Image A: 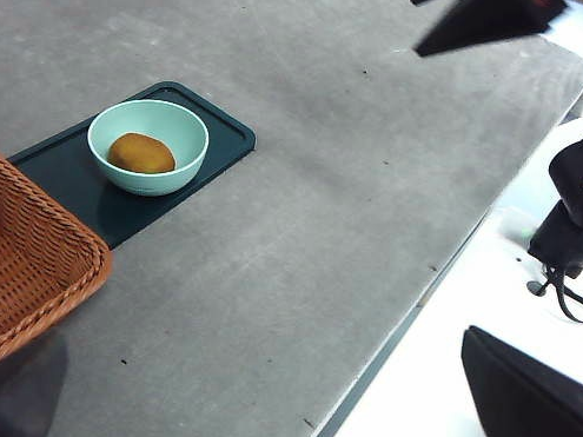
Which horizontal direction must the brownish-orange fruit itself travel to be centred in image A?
right

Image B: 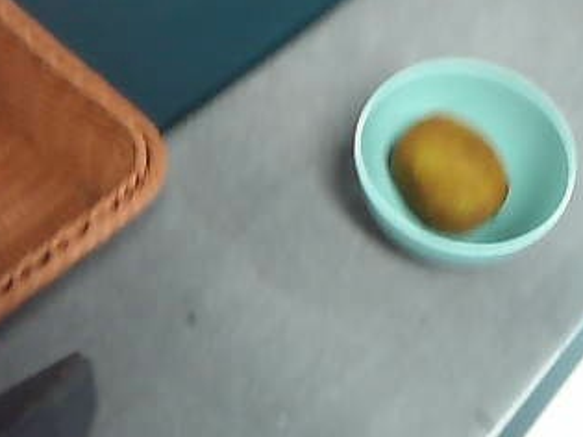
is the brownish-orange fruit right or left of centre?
right

